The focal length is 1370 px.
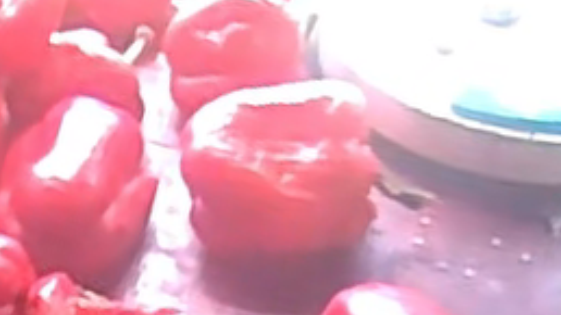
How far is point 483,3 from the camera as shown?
799 mm

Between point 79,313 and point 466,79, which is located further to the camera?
point 466,79

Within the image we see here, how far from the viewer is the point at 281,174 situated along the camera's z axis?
67.2 centimetres

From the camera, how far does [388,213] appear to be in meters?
0.720

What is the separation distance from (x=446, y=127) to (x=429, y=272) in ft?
0.269

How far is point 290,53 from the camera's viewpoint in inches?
30.00

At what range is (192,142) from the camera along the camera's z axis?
0.676 metres

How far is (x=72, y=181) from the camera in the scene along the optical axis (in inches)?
25.86

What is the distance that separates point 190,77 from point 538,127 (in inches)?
7.50

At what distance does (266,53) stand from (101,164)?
0.127 metres

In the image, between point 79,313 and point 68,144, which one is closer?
point 79,313

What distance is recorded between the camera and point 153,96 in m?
0.794

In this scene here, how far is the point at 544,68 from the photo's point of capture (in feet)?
2.579

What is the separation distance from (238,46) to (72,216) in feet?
0.519

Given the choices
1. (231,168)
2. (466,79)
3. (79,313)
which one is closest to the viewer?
(79,313)

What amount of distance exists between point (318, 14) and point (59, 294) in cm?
27.4

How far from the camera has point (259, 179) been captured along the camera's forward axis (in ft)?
2.196

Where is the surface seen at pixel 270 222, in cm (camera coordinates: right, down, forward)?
(-0.5, 3.2, 67.1)

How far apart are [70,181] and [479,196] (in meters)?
0.223

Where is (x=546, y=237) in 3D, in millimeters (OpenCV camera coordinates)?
(139, 42, 730)

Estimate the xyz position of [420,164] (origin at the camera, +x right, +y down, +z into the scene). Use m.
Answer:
(0.075, 0.004, 0.742)

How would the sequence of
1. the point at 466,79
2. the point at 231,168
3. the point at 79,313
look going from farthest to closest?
1. the point at 466,79
2. the point at 231,168
3. the point at 79,313

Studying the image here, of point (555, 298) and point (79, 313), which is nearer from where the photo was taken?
point (79, 313)
